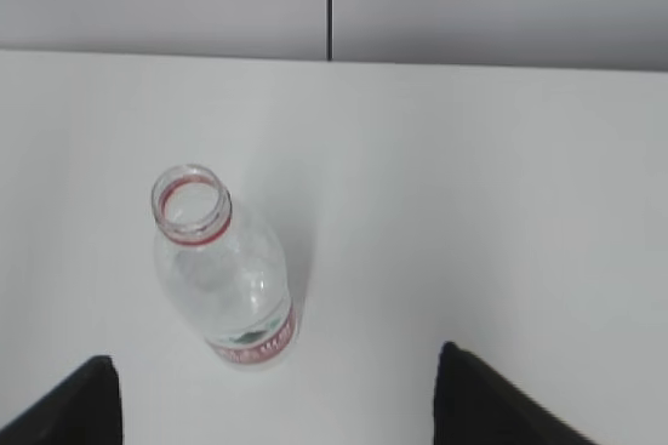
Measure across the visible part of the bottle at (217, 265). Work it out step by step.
True span ≈ 6.4 cm
Endpoints: (171, 301), (270, 227)
Apparent span = √((270 − 171)² + (301 − 227)²) = 124 px
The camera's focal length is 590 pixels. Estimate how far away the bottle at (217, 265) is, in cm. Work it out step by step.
Distance = focal length × true span / apparent span = 590 × 6.4 / 124 = 30.5 cm
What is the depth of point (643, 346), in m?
0.413
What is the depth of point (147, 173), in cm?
49.3
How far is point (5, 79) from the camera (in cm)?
53.7
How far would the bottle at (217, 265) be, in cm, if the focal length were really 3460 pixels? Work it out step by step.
Distance = focal length × true span / apparent span = 3460 × 6.4 / 124 = 178.6 cm
